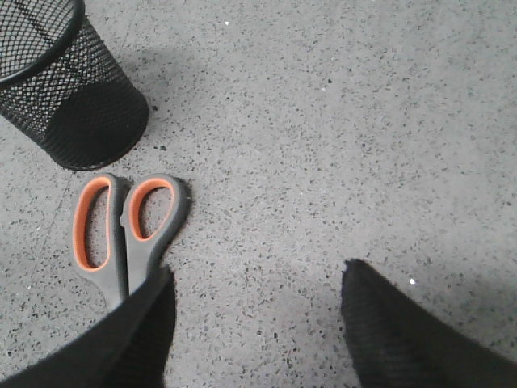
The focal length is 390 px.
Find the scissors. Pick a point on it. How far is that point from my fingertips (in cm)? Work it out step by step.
Where the fingertips would meet: at (263, 293), depth: about 11.7 cm
Scissors: at (133, 256), depth: about 23.8 cm
Forward = object depth - fingertip depth = 23.8 - 11.7 = 12.1 cm
Right of the fingertips: about -7.7 cm
Down from the fingertips: about 1.1 cm
Total distance = sqrt(forward^2 + right^2 + down^2) = sqrt(12.1^2 + (-7.7)^2 + 1.1^2) = 14.4 cm
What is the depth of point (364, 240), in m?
0.23
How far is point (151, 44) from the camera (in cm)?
34.2
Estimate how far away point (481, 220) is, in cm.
22.0
